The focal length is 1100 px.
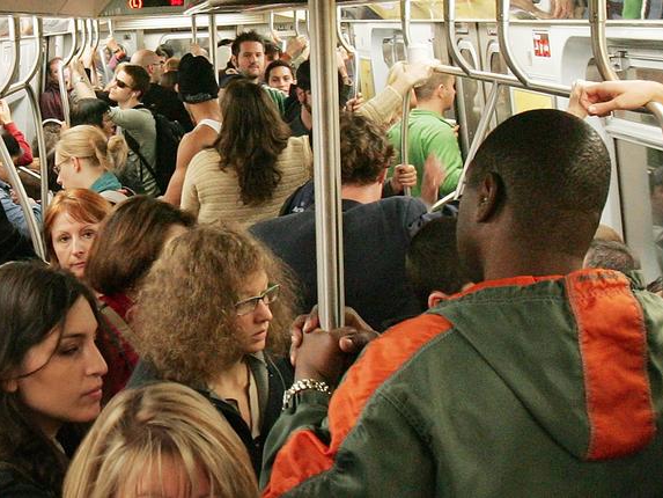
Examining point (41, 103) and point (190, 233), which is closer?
point (190, 233)

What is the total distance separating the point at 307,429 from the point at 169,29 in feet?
50.7

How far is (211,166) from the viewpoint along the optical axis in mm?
4363

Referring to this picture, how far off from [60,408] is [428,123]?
3.68 meters

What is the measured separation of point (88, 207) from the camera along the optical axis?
3.76 metres

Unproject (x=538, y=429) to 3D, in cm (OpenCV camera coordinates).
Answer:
(28, 24, 149)

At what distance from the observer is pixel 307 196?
156 inches

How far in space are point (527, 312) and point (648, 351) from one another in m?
0.18

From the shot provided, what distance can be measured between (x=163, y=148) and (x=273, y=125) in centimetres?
256

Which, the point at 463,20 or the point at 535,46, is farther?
the point at 463,20

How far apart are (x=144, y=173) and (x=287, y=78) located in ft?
7.12

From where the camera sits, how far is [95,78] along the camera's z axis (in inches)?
470

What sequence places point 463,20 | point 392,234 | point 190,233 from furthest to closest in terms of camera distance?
point 463,20 > point 392,234 > point 190,233

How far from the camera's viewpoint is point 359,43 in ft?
36.9

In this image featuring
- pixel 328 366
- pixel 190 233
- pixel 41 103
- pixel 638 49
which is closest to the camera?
pixel 328 366

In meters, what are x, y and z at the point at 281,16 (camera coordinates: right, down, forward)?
(-0.71, -3.30, 15.63)

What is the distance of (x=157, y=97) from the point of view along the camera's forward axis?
26.7 ft

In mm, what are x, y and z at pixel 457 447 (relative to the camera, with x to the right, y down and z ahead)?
(168, 264, 1471)

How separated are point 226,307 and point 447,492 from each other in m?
1.10

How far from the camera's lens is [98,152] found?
5.05 m

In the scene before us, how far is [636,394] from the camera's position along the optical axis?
5.00 ft

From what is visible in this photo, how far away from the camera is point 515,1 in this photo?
19.0 ft

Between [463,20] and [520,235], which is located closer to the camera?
[520,235]
